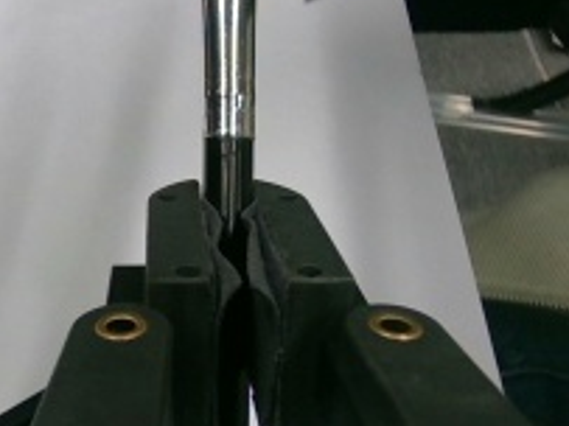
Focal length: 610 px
So how far away from us is the point at x=525, y=264 in this picture?
9.7 in
Looking at this photo, would you say the point at x=65, y=326 is nearer to the camera than the point at x=413, y=231? Return a boolean.
true
depth from camera for the point at x=155, y=116
10.9 in
Which object lies further away from the lens, the point at x=533, y=135 or the point at x=379, y=242?
the point at x=533, y=135
depth from camera for the point at x=545, y=413
9.6 in
In the actual world, the point at x=545, y=413 is how far from the point at x=65, y=326?
7.2 in
If you measured straight from the point at x=155, y=116 to the point at x=525, y=264 with a ruler, what would you get?
6.5 in
